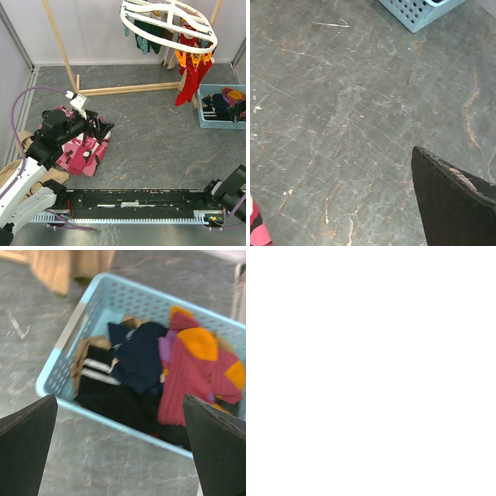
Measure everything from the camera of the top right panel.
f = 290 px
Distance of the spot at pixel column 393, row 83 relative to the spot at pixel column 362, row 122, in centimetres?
10.5 cm.
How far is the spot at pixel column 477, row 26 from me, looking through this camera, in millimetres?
682 mm.
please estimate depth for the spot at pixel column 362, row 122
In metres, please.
0.456 m.
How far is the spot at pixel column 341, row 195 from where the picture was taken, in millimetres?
393 mm.
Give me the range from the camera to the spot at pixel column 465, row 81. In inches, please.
23.0 in.
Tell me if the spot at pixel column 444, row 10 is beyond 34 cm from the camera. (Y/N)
Y.
